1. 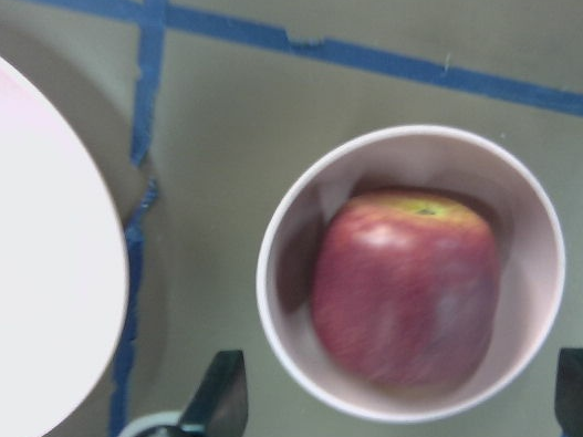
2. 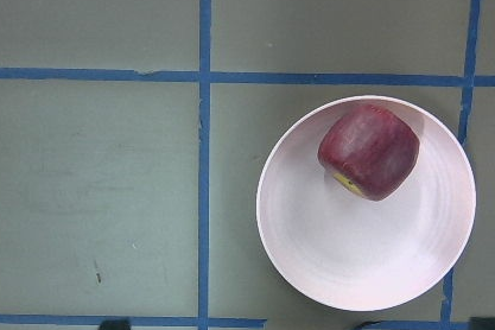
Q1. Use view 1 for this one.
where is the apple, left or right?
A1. right

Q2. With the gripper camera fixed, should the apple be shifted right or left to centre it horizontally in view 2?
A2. left

